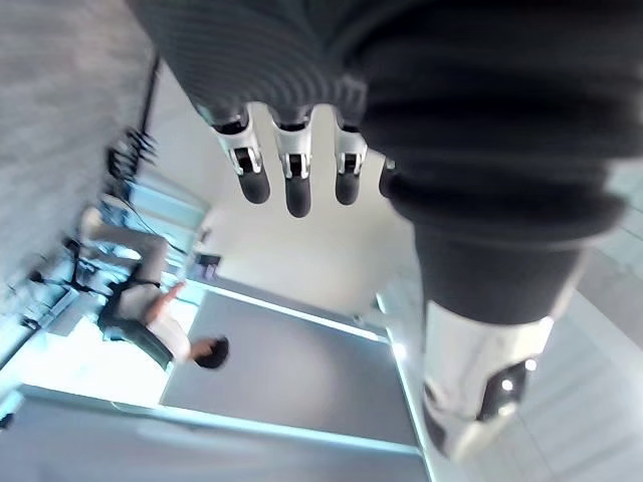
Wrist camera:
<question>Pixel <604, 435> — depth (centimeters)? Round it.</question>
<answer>164 centimeters</answer>
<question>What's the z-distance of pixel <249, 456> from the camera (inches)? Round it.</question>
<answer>87 inches</answer>
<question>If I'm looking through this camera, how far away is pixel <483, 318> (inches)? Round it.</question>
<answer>3 inches</answer>
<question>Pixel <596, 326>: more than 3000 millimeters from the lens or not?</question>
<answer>nope</answer>
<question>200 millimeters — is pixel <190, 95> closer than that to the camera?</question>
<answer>yep</answer>
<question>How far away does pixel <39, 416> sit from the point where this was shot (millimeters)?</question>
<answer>1821 millimeters</answer>
